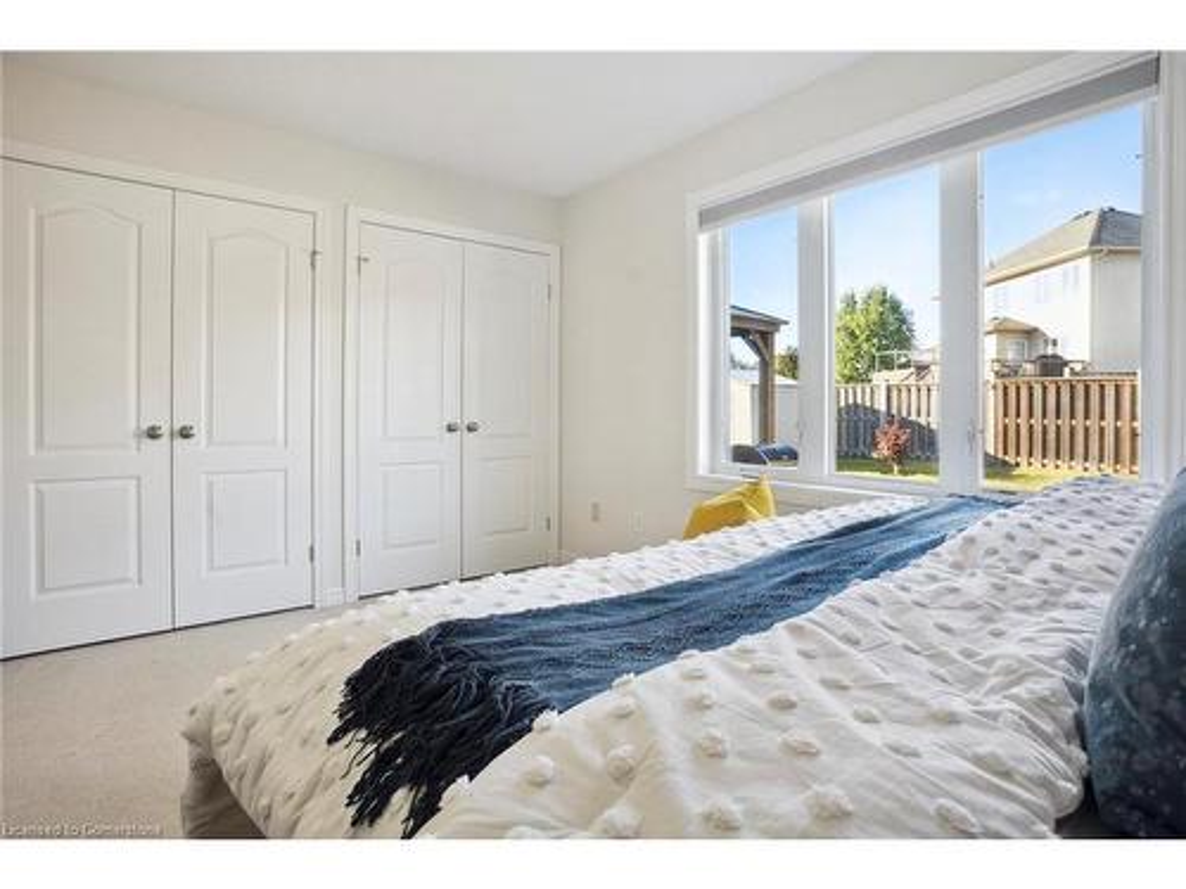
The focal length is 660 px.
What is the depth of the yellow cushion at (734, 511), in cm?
269.7
